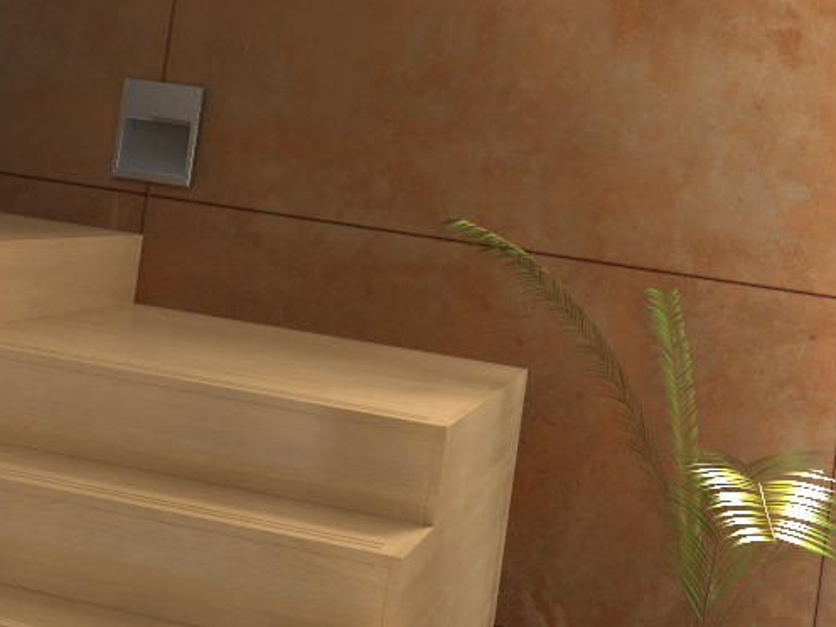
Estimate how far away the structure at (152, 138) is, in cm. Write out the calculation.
Opposite edges: (164, 82), (150, 181)
Physical span ≈ 26.4 cm
Span in the image = √((164 − 150)² + (181 − 82)²) = 100 px
Focal length ≈ 1490 px
Distance from the camera = focal length × physical span / span in the image = 1490 × 26.4 / 100 = 393.4 cm
